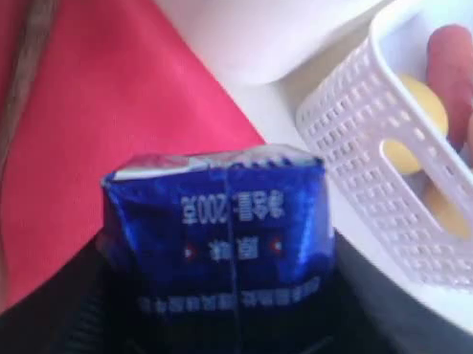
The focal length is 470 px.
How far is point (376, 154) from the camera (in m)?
0.222
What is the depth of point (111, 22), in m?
0.245
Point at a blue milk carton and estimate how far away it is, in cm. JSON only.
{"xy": [218, 229], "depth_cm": 8.1}
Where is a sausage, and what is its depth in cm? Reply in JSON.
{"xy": [452, 70], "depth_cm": 28.0}
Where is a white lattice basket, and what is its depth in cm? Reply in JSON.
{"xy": [391, 151], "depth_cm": 22.1}
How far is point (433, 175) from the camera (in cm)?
19.8
